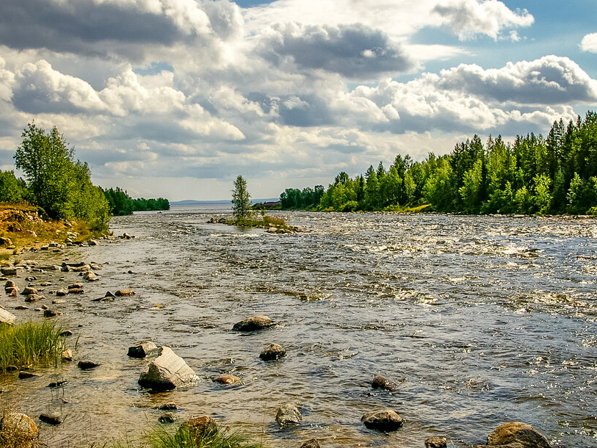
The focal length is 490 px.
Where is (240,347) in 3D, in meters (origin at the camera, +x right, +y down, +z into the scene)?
(-1.57, 3.33, 13.13)

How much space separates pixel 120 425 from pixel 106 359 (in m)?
4.18

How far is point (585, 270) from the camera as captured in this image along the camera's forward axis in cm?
2520

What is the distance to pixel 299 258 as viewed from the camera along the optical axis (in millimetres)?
34923

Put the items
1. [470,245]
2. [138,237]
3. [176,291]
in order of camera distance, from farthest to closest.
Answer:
[138,237]
[470,245]
[176,291]

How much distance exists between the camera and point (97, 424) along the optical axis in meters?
7.98

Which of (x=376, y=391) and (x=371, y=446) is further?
(x=376, y=391)

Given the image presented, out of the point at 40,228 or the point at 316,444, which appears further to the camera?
the point at 40,228

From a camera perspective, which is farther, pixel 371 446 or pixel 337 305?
pixel 337 305

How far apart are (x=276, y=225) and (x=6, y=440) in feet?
235

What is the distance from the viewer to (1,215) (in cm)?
4276

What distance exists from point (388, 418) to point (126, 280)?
19.5m

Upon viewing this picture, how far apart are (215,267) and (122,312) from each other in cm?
1339

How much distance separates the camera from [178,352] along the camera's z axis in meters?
12.6

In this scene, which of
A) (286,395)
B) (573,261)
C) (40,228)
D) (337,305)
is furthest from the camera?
(40,228)

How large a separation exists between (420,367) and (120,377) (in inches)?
265

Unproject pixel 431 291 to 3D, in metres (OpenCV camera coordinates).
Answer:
(5.58, 2.88, 20.94)

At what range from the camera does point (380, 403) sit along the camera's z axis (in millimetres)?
9291

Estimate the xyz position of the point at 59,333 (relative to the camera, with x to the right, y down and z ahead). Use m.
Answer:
(-6.42, 2.93, 12.94)

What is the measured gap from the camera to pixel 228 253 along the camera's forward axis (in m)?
39.4

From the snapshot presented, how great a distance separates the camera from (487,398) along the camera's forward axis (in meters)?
9.54

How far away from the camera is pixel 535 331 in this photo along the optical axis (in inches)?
566

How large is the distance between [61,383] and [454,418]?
25.4ft
